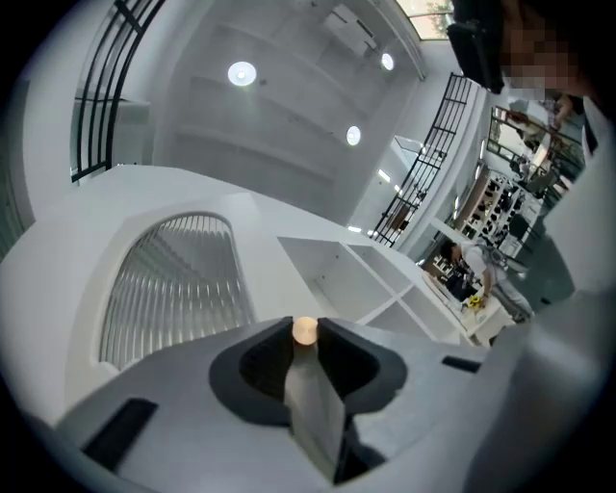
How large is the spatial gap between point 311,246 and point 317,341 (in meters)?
0.44

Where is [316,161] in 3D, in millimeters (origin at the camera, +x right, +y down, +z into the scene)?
(288, -2872, 4443)

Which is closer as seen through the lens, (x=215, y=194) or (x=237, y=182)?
(x=215, y=194)

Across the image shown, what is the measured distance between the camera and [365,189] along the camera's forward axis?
5.34 m

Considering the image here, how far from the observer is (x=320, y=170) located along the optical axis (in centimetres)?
471.3

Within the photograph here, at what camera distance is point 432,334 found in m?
0.33

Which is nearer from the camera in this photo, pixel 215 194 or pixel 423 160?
pixel 215 194

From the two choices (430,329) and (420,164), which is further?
(420,164)

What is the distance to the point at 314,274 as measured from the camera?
0.67m

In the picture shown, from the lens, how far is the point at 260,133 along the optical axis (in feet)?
10.74

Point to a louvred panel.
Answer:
[174,278]

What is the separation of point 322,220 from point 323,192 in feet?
12.93

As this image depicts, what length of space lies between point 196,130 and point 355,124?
4732 mm

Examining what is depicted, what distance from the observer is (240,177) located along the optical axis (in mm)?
3742

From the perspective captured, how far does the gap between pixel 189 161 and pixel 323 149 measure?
400.6 cm

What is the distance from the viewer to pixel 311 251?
0.55m

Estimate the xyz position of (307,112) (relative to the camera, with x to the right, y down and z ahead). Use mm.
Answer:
(-2, -3936, 3333)

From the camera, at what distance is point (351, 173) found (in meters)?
5.09
